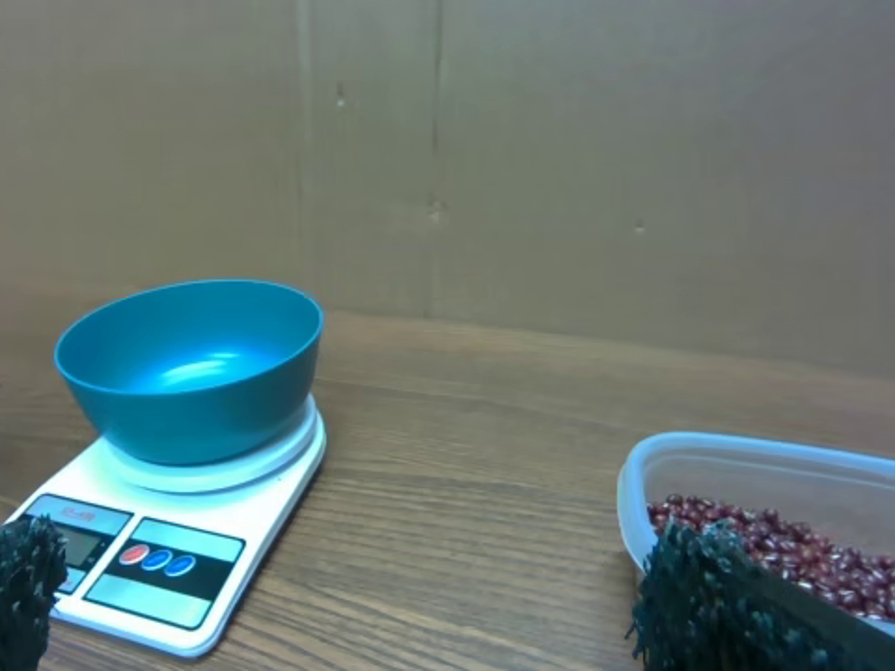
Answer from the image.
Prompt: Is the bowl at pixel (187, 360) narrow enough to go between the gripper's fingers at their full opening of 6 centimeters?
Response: No

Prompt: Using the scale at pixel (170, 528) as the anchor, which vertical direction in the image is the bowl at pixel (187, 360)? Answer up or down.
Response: Up

